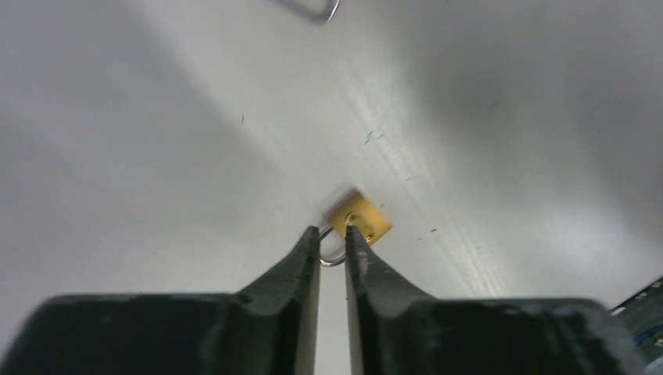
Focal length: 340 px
closest to cam between the spot at (142,68) and the spot at (258,296)? Answer: spot at (258,296)
How far is the spot at (117,72) from me, looking through this camera (inches)? Answer: 7.3
In the actual world, the spot at (120,35) is how far from the spot at (428,191) (inches)? Answer: 8.5
Say whether the spot at (428,191) is located less than 6 inches from the camera that shot this. Return a boolean. Answer: False
